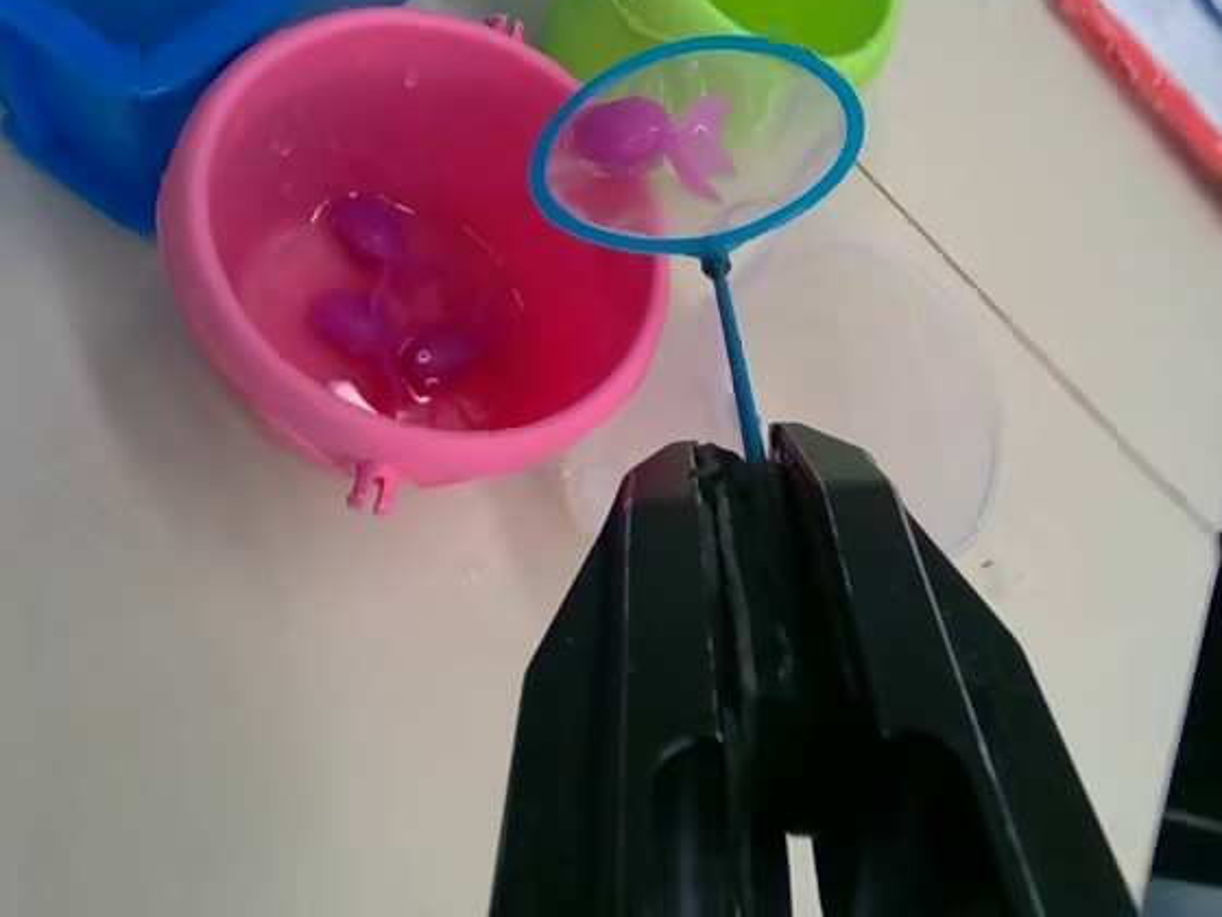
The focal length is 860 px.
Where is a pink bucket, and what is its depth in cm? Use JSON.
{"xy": [243, 175], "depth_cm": 20.0}
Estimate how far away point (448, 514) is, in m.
0.25
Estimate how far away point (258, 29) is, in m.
0.19
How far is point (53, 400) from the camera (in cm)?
21.0
